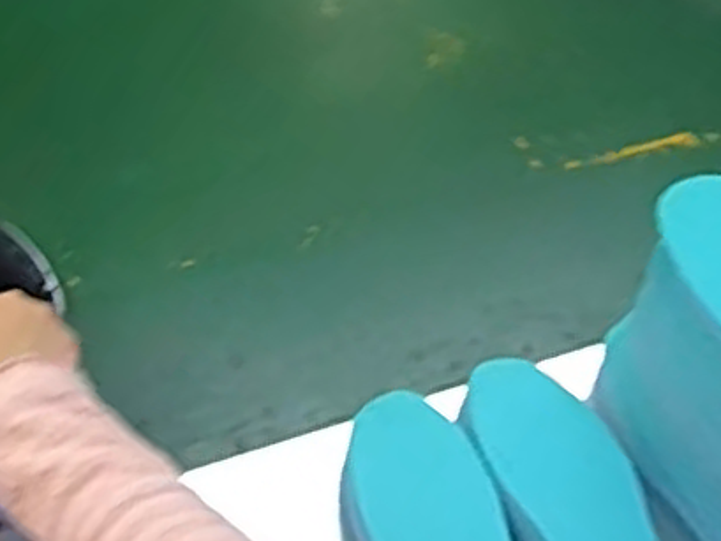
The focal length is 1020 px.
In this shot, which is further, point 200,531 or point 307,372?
point 307,372

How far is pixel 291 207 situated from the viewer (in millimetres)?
770

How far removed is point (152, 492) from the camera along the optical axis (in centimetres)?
41.5

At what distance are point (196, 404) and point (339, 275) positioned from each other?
0.475ft

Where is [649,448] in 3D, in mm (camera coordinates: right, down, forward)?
(165, 102, 640)

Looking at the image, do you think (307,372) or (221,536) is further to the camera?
(307,372)

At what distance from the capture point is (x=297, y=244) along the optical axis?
0.749m

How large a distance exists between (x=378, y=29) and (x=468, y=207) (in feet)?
0.745

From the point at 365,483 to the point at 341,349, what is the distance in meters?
0.125

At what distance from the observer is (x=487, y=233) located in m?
0.768

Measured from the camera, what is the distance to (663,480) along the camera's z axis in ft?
2.071

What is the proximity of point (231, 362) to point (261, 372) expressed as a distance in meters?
0.021

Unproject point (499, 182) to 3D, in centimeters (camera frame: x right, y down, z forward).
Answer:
(10.3, -7.0, 80.8)

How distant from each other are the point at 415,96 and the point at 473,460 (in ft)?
1.218

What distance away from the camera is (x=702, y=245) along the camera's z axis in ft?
1.875

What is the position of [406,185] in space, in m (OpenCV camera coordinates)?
(0.031, -0.067, 0.793)

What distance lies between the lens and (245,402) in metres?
0.667

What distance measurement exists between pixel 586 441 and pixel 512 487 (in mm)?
62

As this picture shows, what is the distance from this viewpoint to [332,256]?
745 millimetres

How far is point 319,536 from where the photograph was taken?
1.966 ft
